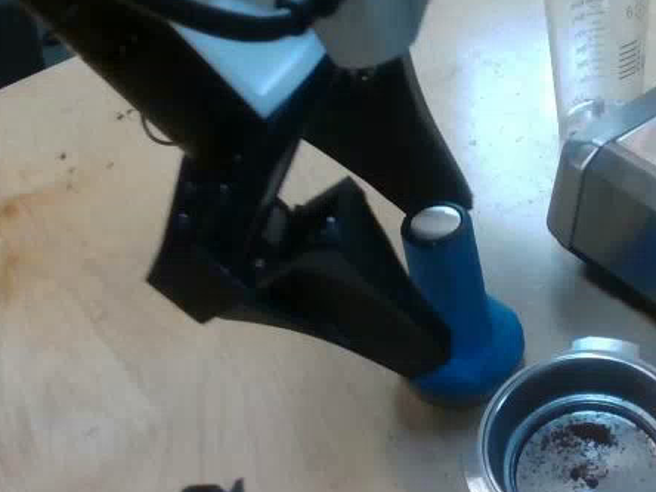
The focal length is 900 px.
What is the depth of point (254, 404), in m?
0.359
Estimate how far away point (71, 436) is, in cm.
36.1
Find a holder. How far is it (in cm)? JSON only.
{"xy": [606, 352], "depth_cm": 25.9}
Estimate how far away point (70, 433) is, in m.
0.362
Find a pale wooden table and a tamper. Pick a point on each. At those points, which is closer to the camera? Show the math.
Pale wooden table: at (93, 356), depth ~ 39.2 cm
Tamper: at (448, 290), depth ~ 31.4 cm
Compare the depths: 31.4 < 39.2
Closer: tamper
